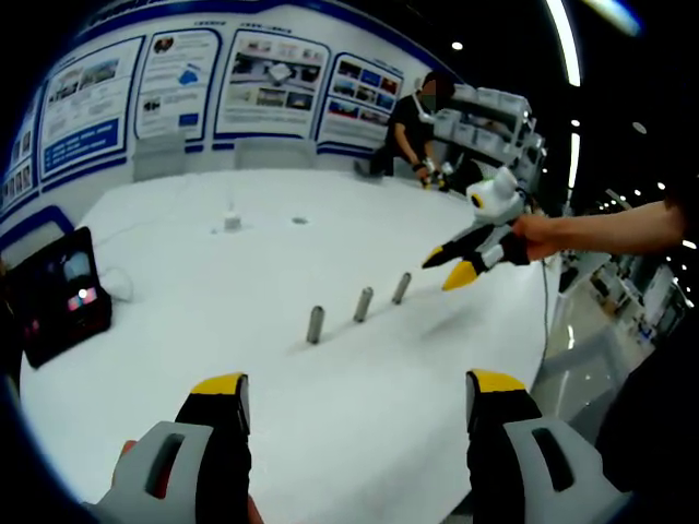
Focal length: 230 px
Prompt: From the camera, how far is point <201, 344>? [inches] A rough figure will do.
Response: About 9 in.

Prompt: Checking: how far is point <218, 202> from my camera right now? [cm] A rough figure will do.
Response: It's roughly 55 cm from the lens.

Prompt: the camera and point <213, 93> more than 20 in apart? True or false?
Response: True.

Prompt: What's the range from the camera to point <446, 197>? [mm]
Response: The camera is 1361 mm from point <446, 197>.

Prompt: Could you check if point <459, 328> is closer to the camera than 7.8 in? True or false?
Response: False.

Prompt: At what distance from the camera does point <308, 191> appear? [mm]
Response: The camera is 768 mm from point <308, 191>.

